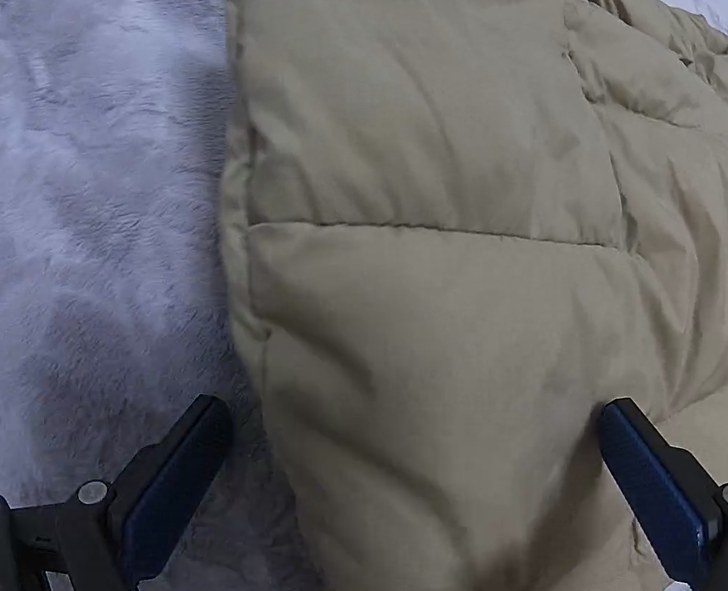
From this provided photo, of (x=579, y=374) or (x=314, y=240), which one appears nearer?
(x=314, y=240)

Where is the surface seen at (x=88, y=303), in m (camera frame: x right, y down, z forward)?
(-0.077, 0.003, 0.105)

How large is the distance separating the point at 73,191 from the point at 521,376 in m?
0.130

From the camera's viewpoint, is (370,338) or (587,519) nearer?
(370,338)

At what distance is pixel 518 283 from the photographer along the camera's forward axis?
91 mm

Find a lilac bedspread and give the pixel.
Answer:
[16, 141]

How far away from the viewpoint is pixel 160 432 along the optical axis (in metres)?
0.109

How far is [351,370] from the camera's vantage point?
76 millimetres

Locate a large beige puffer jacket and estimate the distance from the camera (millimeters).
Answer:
(465, 228), 86 millimeters

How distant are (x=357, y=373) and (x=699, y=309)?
131 millimetres

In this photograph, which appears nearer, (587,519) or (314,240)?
(314,240)

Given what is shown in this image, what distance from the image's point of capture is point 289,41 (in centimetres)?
7.0

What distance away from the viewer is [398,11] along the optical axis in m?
0.076

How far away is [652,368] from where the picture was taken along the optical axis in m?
0.116

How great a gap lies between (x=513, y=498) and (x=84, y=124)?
15.9cm

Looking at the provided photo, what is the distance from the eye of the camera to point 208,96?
0.128 m

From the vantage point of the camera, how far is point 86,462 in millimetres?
98

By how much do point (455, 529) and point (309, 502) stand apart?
30mm

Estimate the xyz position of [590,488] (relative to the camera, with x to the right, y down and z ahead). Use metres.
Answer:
(0.061, 0.055, 0.103)
